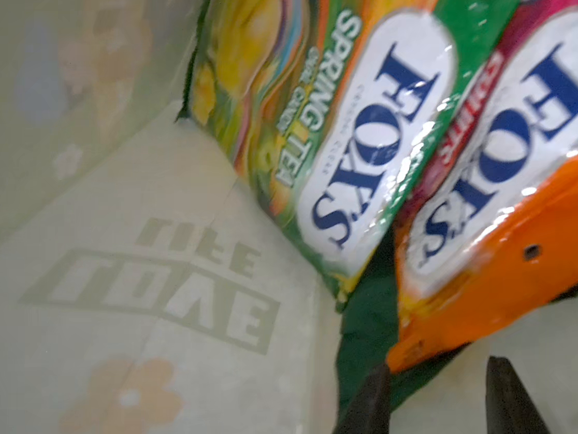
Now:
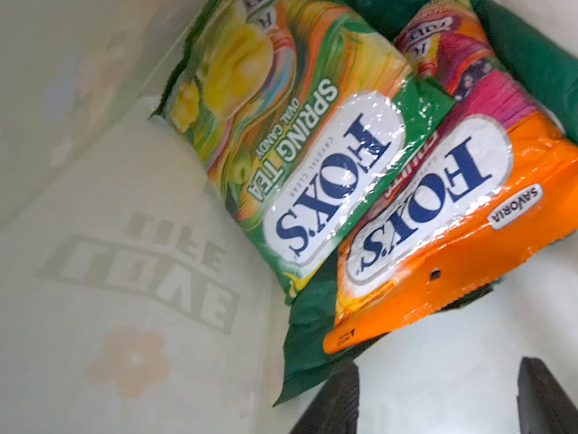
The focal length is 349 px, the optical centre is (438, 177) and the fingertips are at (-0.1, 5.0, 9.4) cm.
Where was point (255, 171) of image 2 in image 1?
[279, 151]
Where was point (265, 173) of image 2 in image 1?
[291, 151]
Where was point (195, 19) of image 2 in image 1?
out of view
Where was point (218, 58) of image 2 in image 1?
[226, 26]
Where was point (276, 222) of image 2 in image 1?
[311, 210]
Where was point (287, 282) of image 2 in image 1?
[335, 284]
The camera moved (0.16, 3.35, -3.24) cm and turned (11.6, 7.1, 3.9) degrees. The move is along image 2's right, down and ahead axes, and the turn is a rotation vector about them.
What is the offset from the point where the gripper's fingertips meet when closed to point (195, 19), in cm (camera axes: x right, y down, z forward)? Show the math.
Same point in image 1: out of view, so can't triangulate
Depth ≈ 20.1 cm
Right of the camera ≈ -14.0 cm
Down from the camera ≈ -8.6 cm
From the fingertips = (right, down, depth) - fingertips = (-14.0, -8.6, 20.1) - (-0.1, 5.0, 9.4) = (-13.9, -13.6, 10.7) cm
Between the fingers? no
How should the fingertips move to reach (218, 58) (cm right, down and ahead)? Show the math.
Same point in image 1: (226, 26)
Lens distortion: small
Corrected for the turn = (226, 26) rotated by (-11.6, -7.1, -3.9) degrees = (170, 111)
Shift in y = 111 - 58 = 53 px
Pixels from centre = 111 - 177 = -66 px
Depth = (focal length × move down - pixels from centre × move ahead) / shift = (349 × 3.35 - (-66) × (-3.24)) / 53 = (1169.15 - 213.84) / 53 = 955.31 / 53 = 18.0 cm
Right of the camera ≈ -11.3 cm
Down from the camera ≈ -5.8 cm
From the fingertips = (right, down, depth) - fingertips = (-11.3, -5.8, 18.0) - (-0.1, 5.0, 9.4) = (-11.2, -10.8, 8.6) cm
Between the fingers? no
